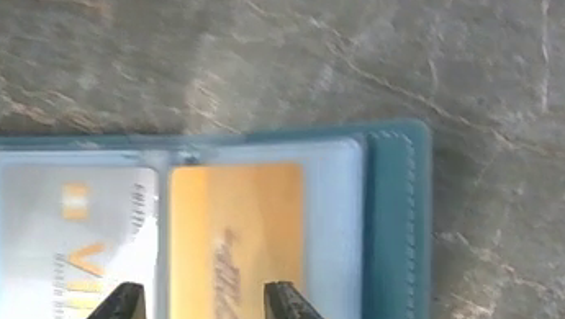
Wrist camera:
<question>How far away does the point at (151, 259) sit from the point where this was shot in cm?</question>
<answer>21.1</answer>
<question>What is the Euclidean distance between the point at (339, 64) and the point at (292, 292) in cm?</question>
<answer>9.7</answer>
<question>How far away from the viewer does the point at (339, 64) sit in cm?</question>
<answer>21.5</answer>
<question>Which would the camera see as farther away: the point at (292, 292) or the point at (303, 69)?</question>
<answer>point at (303, 69)</answer>
<question>If I'm looking through this camera, how far away is the point at (503, 84) in cm?</question>
<answer>20.8</answer>
